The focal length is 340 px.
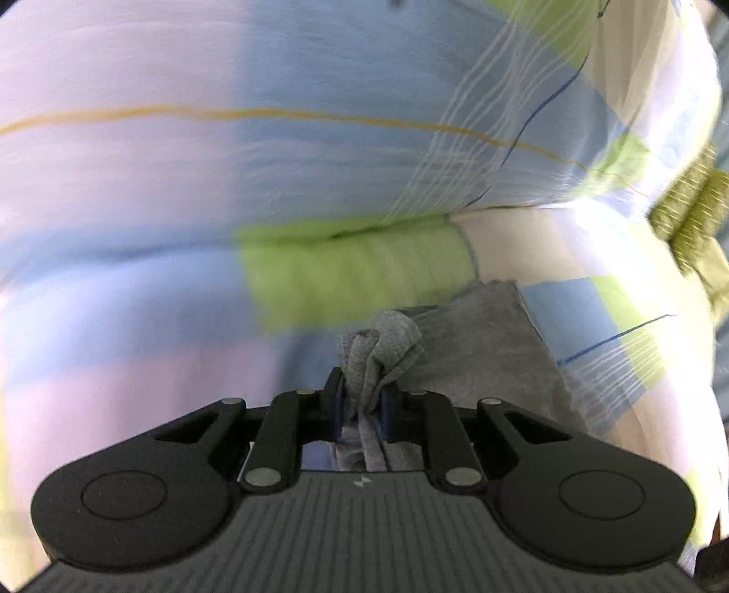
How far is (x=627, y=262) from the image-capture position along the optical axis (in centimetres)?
36.4

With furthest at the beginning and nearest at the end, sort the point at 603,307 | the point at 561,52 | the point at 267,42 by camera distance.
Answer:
the point at 603,307 → the point at 561,52 → the point at 267,42

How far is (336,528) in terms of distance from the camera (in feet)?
0.157

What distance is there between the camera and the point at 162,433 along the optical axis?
6.9cm

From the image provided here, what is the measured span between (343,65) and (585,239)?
1.174 ft

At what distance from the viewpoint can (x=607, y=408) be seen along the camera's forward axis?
206mm

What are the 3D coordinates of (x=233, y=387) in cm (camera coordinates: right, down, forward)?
(-5.8, 3.8, 13.8)

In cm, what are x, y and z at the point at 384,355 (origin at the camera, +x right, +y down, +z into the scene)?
(0.8, 2.1, 13.4)

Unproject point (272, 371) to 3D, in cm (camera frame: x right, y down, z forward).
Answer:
(-4.2, 3.2, 14.9)

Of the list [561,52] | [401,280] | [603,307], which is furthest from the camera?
[603,307]

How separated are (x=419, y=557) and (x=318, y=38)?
133 millimetres

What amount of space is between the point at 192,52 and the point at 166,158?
4.5 centimetres

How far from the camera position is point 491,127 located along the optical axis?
6.15 inches

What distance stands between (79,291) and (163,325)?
0.185 ft

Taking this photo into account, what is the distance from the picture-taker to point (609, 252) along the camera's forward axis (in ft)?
1.154

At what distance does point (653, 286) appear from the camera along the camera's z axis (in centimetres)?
37.3

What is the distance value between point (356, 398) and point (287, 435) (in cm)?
5.9

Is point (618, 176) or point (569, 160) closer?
point (569, 160)

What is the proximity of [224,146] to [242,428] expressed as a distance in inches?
3.92

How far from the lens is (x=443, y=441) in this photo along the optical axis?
73 mm

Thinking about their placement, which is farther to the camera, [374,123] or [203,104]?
[374,123]

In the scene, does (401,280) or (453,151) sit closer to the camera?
(453,151)

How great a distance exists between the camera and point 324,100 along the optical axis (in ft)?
0.357
